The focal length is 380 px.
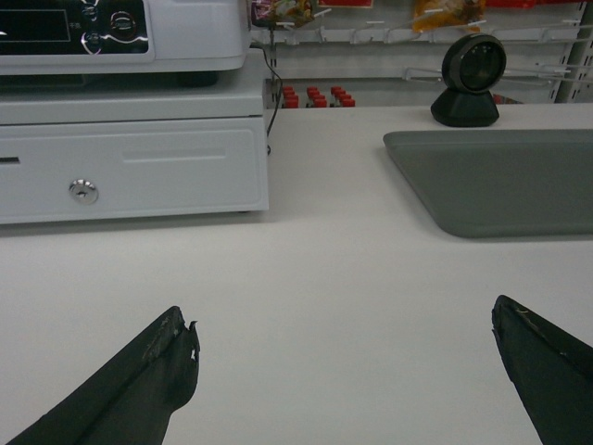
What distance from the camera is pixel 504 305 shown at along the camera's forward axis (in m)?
0.096

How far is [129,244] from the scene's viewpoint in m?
0.303

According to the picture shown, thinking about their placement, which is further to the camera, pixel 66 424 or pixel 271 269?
pixel 271 269

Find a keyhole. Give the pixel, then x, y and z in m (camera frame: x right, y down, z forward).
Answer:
[82,193], at (-0.175, -0.028, 0.295)

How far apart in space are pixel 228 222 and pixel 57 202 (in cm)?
13.6

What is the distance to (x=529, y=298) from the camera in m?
0.251

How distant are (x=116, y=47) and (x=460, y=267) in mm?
293

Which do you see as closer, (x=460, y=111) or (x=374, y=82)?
(x=460, y=111)

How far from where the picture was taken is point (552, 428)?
8.1 cm

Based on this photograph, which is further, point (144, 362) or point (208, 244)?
point (208, 244)

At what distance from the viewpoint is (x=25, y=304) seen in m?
0.239

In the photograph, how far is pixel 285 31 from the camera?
111.5cm

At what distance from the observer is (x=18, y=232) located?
12.40 inches

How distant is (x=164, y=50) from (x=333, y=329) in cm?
22.3

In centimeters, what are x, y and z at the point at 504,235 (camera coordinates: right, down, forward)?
(16.9, 0.6, 31.2)

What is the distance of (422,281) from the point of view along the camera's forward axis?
267 mm

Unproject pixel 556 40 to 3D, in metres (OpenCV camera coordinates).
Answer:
(0.794, -0.591, 1.162)

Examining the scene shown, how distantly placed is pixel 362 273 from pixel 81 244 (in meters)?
0.228
